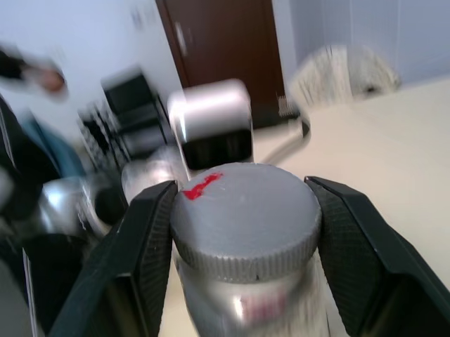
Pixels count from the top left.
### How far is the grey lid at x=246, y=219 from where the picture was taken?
Estimated at 8.2cm.

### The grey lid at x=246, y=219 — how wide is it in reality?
Looks like 4.5cm.

